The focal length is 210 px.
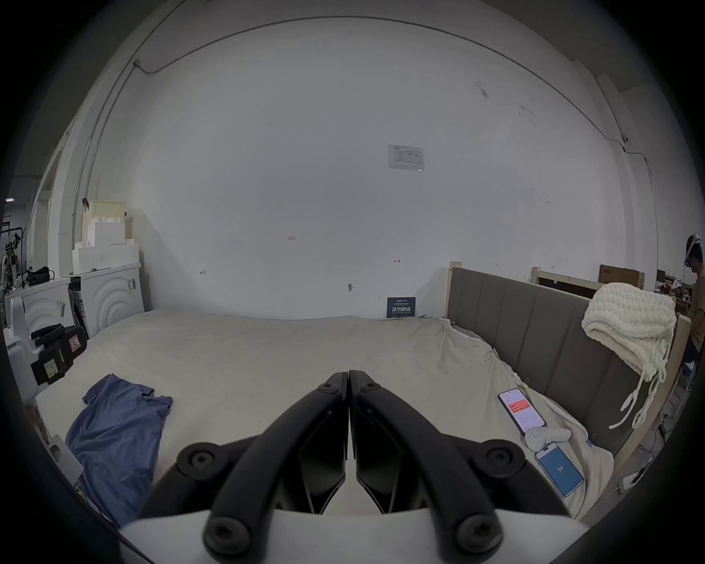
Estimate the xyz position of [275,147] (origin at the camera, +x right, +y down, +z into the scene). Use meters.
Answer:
(-0.472, -0.827, 1.044)

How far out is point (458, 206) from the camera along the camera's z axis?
1147 mm

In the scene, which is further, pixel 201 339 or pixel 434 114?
pixel 434 114

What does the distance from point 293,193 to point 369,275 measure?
0.652 m

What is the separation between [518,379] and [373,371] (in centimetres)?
47.5

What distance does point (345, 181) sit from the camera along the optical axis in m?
1.105

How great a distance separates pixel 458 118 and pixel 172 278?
2.337 m

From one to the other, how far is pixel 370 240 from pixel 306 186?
48.6 centimetres

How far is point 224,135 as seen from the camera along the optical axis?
0.999 meters

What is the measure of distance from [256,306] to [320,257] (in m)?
0.502

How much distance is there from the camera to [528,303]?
516 millimetres

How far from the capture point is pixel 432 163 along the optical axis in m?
1.099

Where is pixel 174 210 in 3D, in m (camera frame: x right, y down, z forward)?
(-1.258, -0.507, 1.064)

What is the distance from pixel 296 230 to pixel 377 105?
0.971 metres

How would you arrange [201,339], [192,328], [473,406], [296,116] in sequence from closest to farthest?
[473,406] < [201,339] < [192,328] < [296,116]

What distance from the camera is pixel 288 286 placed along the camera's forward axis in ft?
3.888

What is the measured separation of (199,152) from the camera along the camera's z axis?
100.4cm

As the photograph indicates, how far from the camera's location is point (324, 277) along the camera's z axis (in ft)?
3.894

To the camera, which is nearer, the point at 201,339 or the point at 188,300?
the point at 201,339

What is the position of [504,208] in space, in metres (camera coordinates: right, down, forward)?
(1.061, -0.520, 1.151)

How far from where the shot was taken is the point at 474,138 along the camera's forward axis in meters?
1.060

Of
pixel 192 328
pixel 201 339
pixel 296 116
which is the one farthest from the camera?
pixel 296 116
